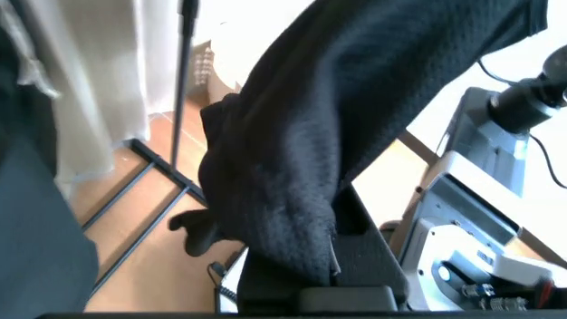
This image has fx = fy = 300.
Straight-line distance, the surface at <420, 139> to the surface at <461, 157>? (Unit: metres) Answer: 1.326 m.
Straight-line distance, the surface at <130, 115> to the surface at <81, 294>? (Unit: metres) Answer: 0.745 m.
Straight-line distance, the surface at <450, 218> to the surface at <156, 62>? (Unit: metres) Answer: 0.906 m.
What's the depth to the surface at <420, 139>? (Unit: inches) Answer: 67.1 in.
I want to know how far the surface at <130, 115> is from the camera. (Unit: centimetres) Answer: 99.7 cm.
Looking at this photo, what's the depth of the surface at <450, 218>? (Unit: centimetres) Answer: 45.2 cm.
